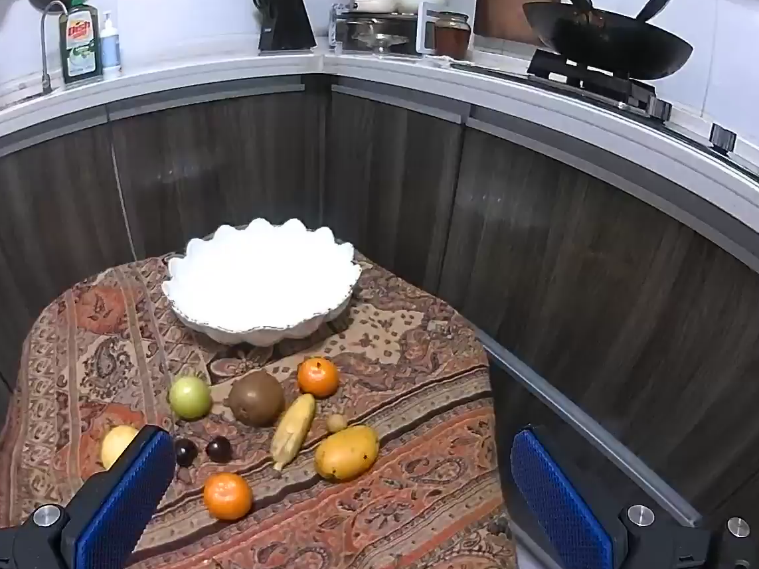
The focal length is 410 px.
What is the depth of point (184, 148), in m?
0.69
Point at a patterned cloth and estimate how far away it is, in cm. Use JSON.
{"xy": [105, 349], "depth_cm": 51.2}
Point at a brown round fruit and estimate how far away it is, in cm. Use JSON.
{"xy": [257, 400], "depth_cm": 41.6}
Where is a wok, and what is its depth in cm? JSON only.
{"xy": [626, 46], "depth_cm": 41.1}
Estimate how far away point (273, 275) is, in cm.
66.4
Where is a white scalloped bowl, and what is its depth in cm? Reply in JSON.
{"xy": [261, 283], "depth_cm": 64.7}
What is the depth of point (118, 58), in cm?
87.2
